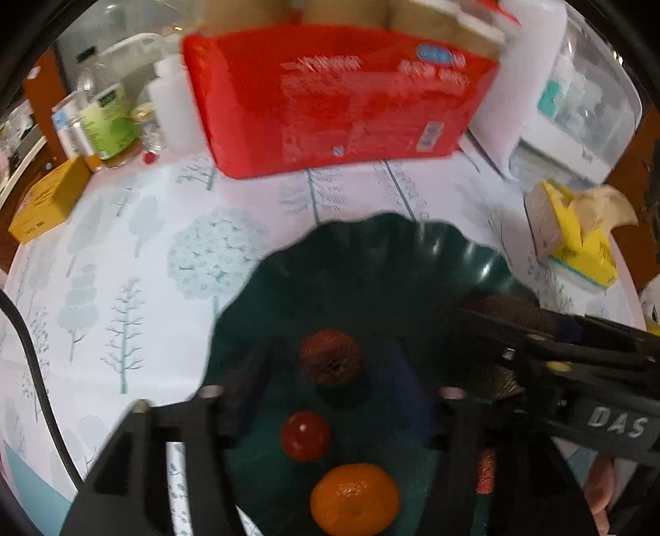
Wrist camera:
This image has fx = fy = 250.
Which is farther away in this picture, the spot at pixel (394, 95) or the lychee at (330, 357)?
[A] the spot at pixel (394, 95)
[B] the lychee at (330, 357)
A
Which is farther away in this picture, the tomato at (305, 435) or the spot at pixel (411, 90)?
[A] the spot at pixel (411, 90)
[B] the tomato at (305, 435)
A
Which is farther away in this picture, the spot at pixel (475, 330) or the spot at pixel (244, 155)?
[A] the spot at pixel (475, 330)
[B] the spot at pixel (244, 155)
B
Depth of the spot at pixel (177, 282) from the viewer?
[A] 17 cm
[B] 26 cm
[C] 7 cm
[D] 11 cm
A
